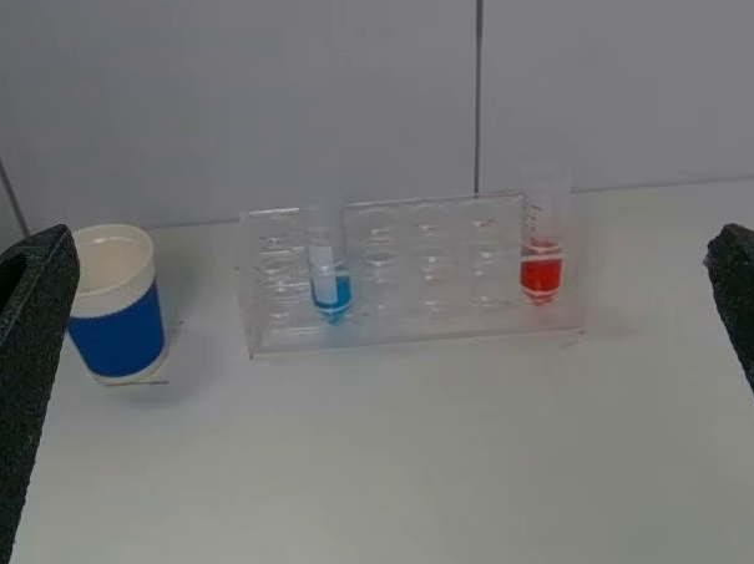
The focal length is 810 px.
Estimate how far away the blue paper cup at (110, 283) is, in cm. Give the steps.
Actual span ≈ 10.9 cm
Edge pixels: (103, 224), (122, 381)
Apparent span = sqrt((122 - 103)^2 + (381 - 224)^2) = 158 px
Distance = focal length * actual span / apparent span = 810 * 10.9 / 158 = 55.9 cm
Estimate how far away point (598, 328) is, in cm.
55.1
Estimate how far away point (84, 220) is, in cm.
73.1
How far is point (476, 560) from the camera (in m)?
0.43
